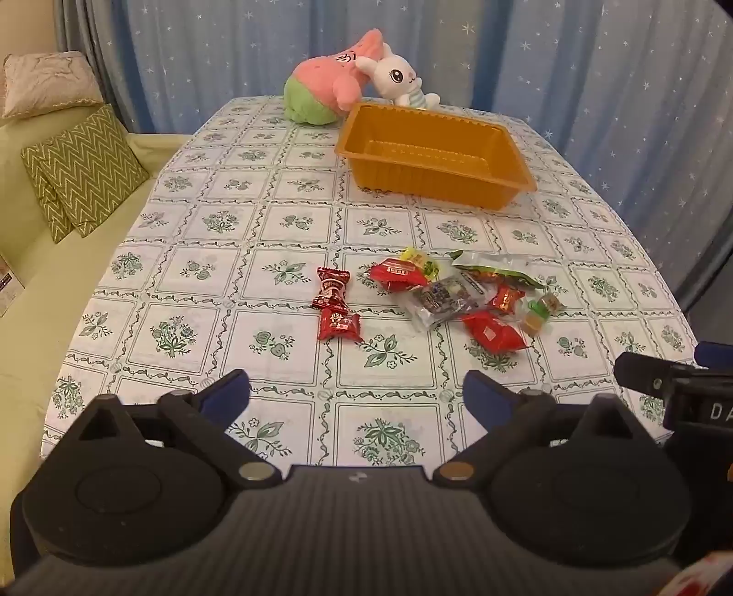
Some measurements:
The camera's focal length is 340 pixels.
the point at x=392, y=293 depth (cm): 33.9
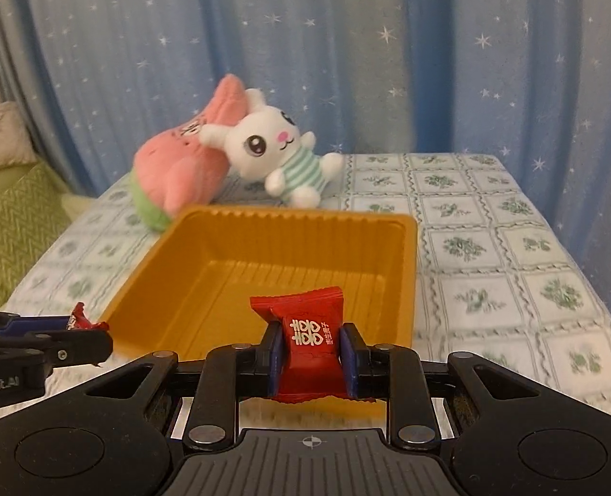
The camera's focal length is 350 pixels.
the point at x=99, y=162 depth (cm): 113.7
